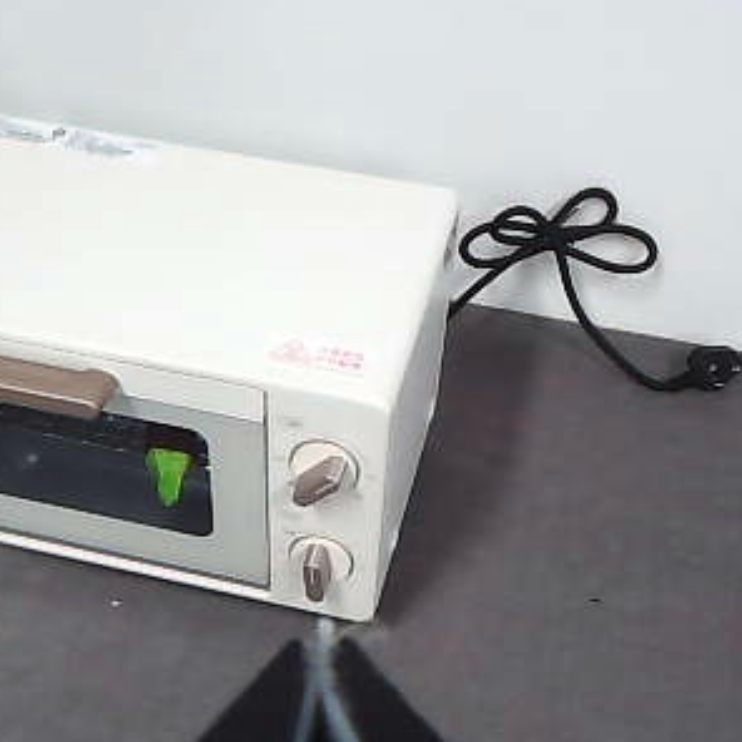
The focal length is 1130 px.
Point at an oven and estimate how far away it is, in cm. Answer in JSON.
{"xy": [101, 349], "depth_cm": 57.4}
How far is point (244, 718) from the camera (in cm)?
10.6
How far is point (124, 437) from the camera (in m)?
0.623
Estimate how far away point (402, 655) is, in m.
0.694
